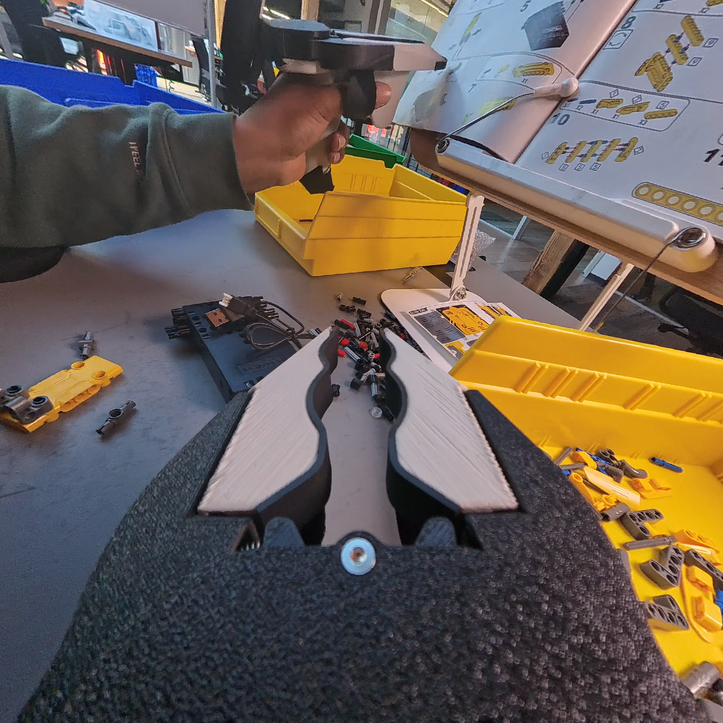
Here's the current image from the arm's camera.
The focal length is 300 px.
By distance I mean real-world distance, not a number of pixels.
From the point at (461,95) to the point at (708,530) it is 16 inches.
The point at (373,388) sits 10 inches from the camera.
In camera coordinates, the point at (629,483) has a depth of 9 inches.
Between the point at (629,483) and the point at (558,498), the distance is 10 inches.
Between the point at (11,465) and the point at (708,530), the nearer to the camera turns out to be the point at (11,465).
